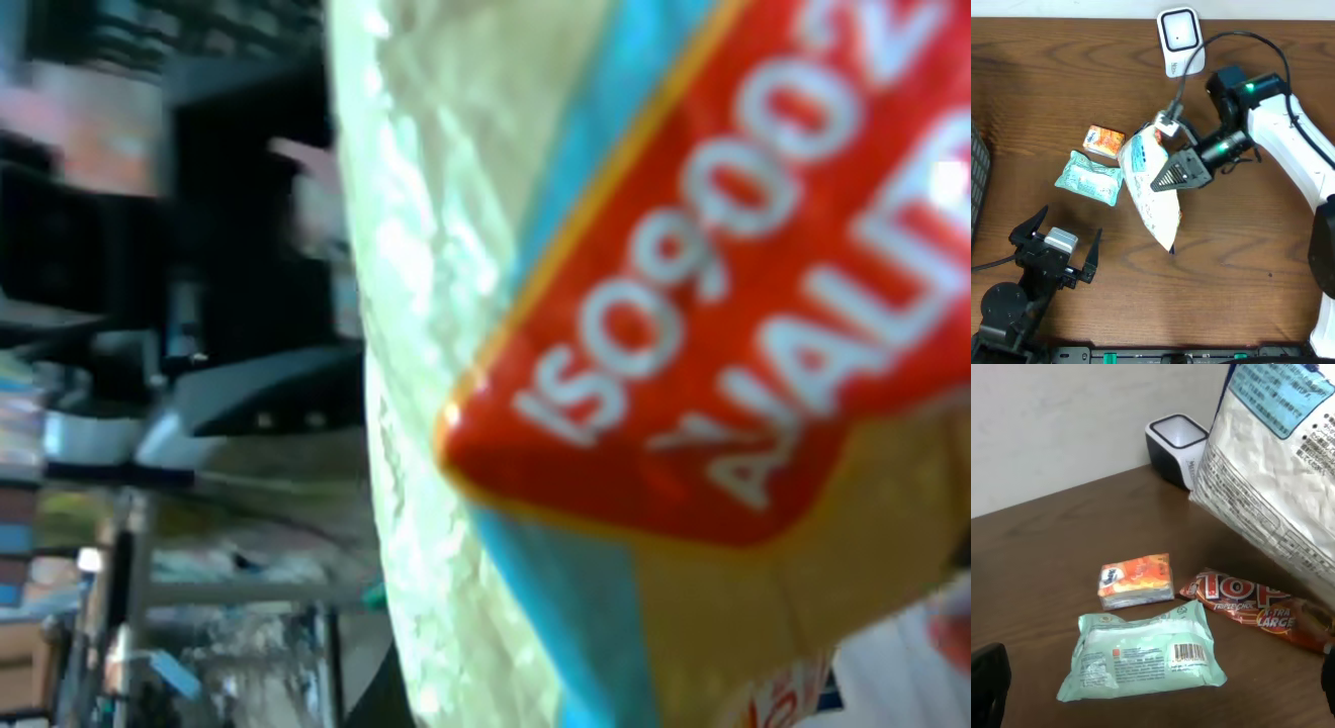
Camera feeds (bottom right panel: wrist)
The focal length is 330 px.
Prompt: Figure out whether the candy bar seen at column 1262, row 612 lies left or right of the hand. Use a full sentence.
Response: The lateral correction needed for the candy bar seen at column 1262, row 612 is to the right.

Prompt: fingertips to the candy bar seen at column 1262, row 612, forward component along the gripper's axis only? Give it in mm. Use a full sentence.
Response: Projected onto the approach axis, the distance from the fingertips to the candy bar seen at column 1262, row 612 comes to 167mm.

